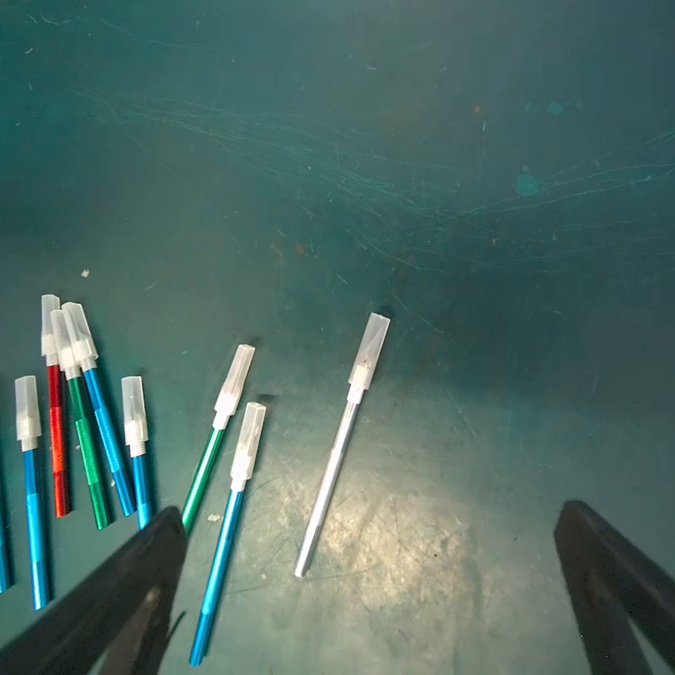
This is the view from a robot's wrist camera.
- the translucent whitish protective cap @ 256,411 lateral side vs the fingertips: left
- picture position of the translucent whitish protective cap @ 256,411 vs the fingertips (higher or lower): higher
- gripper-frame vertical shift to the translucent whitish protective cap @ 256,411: down: 0.062 meters
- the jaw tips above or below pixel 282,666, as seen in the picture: above
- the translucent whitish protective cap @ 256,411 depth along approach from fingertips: 0.119 meters
